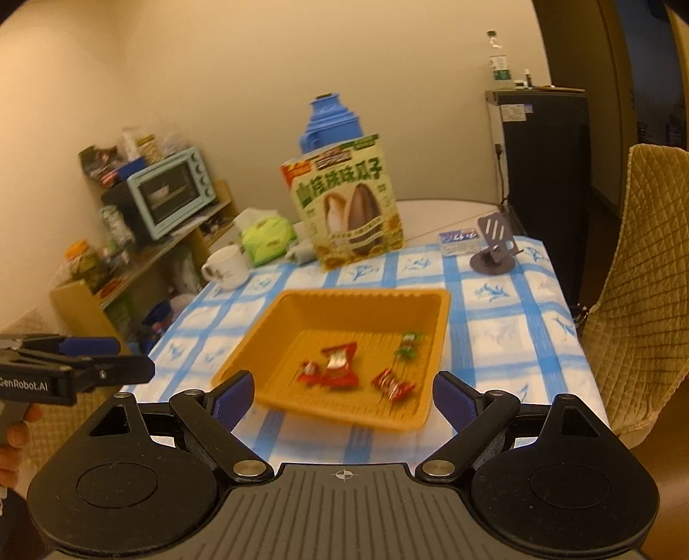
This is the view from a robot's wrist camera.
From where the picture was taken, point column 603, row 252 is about 163 centimeters away.
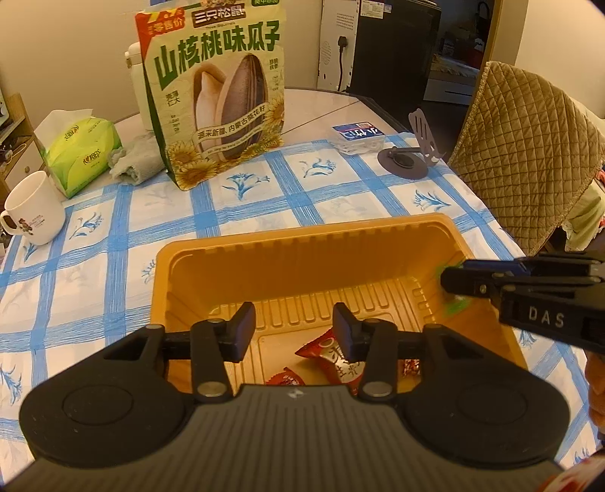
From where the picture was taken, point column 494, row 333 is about 18 centimeters away.
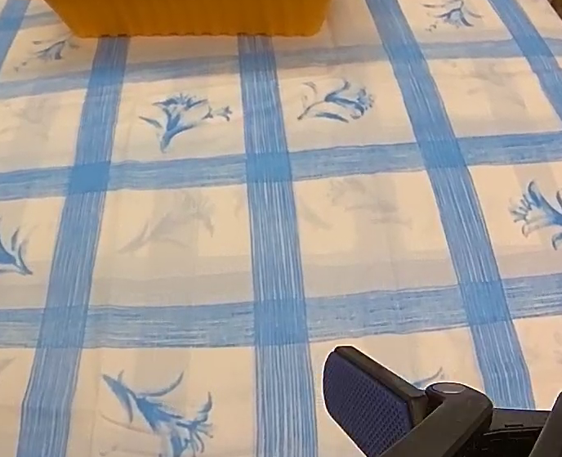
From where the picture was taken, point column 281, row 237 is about 36 centimeters away.
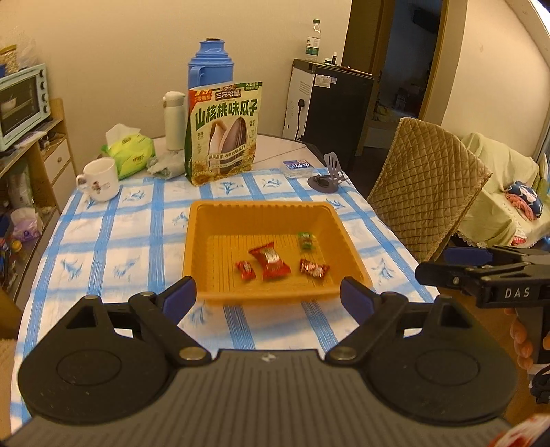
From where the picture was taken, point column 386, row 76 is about 343 centimeters away.
